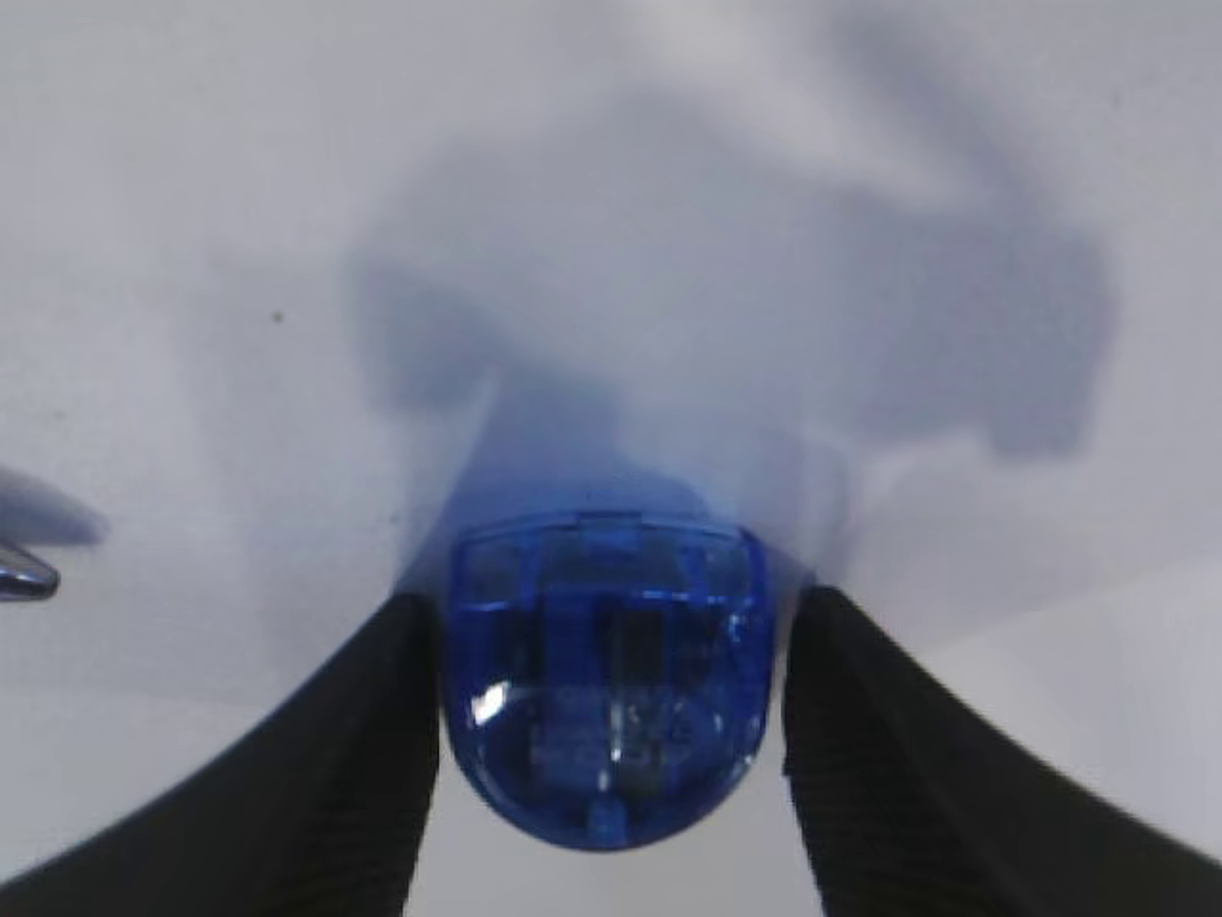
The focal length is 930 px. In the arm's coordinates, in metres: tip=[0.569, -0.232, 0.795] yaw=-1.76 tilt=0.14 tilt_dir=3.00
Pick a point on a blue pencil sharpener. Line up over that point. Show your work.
Blue pencil sharpener: at (608, 673)
Where the gripper would land: (606, 618)
Error right in the picture ≈ -0.001 m
Error up in the picture ≈ 0.009 m (measured in the arm's xy plane; from this camera angle, the point appears below the landing spot)
Picture right, in the arm's axes = (cos(yaw), sin(yaw)) = (cos(-1.76), sin(-1.76)) = (-0.188, -0.982)
Picture up, in the arm's axes = (-sin(yaw), cos(yaw)) = (0.982, -0.188)
Move = error right × picture right + error up × picture up = -0.001 × (-0.188, -0.982) + 0.009 × (0.982, -0.188) = (0.009, -0.001) m
New position = tip + move = (0.569, -0.232) + (0.009, -0.001) = (0.578, -0.233) m
Distance to move = √(0.009² + (-0.001)²) = 0.009 m
Lined up already (within 0.02 m)? 0.009 < 0.02, so yes
